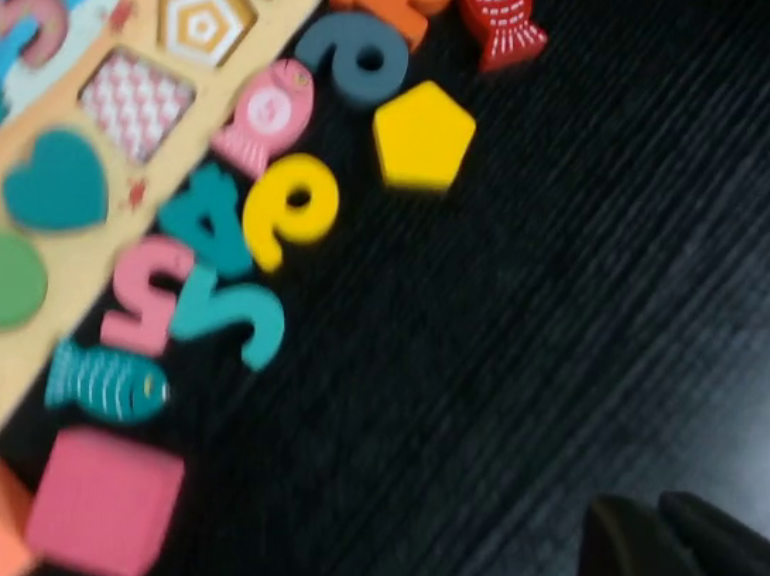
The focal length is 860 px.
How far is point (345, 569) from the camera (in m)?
0.288
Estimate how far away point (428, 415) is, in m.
0.291
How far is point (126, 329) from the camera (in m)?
0.295
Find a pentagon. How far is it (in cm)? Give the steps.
Position in the image: (424, 134)
Edge pixels: (398, 186), (439, 87)
Size in pixels = √((439 − 398)² + (186 − 87)²) = 107 px
True size ≈ 3.6 cm
Distance = focal length × true size ÷ size in pixels = 860 × 3.6 ÷ 107 = 28.9 cm
